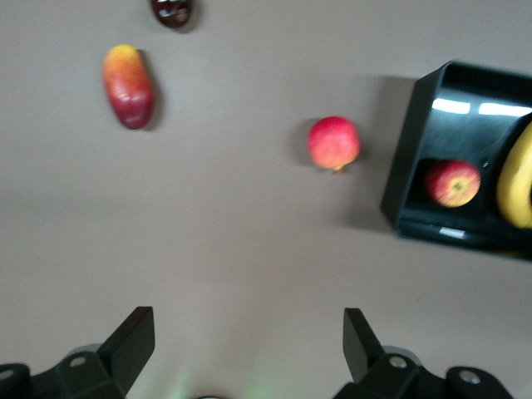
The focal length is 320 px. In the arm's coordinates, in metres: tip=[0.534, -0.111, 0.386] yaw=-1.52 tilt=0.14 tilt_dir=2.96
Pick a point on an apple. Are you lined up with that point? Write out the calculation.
Apple: at (451, 180)
Going straight down, the gripper lands at: (269, 188)
Gap right in the image ≈ 0.269 m
Gap up in the image ≈ 0.020 m
Image right, in the arm's axes = (cos(yaw), sin(yaw)) = (cos(-1.52), sin(-1.52)) = (0.051, -0.999)
Image up, in the arm's axes = (-sin(yaw), cos(yaw)) = (0.999, 0.051)
Move = gap right × image right + gap up × image up = 0.269 × (0.051, -0.999) + 0.020 × (0.999, 0.051) = (0.034, -0.268) m
Goal = tip + move = (0.534, -0.111) + (0.034, -0.268) = (0.568, -0.379) m
Distance to move = √(0.034² + (-0.268)²) = 0.270 m
Lined up (within 0.02 m)? 0.270 ≥ 0.02, so no
